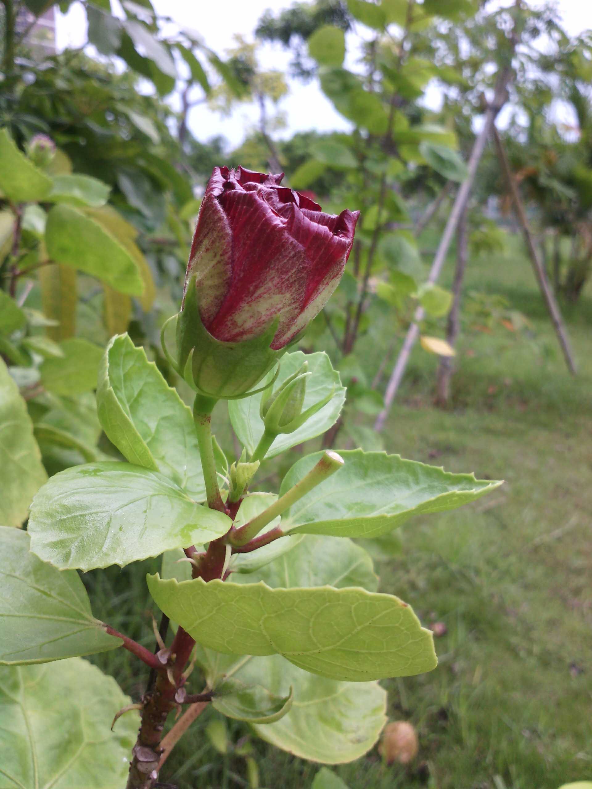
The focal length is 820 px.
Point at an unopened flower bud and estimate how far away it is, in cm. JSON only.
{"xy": [255, 278], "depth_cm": 23.8}
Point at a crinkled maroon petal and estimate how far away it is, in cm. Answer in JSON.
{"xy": [260, 269], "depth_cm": 23.7}
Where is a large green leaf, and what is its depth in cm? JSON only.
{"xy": [302, 626], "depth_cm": 23.4}
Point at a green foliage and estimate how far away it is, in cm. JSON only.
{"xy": [375, 494], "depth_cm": 28.2}
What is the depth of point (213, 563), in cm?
27.3
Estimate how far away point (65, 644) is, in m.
0.266
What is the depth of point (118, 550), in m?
0.231
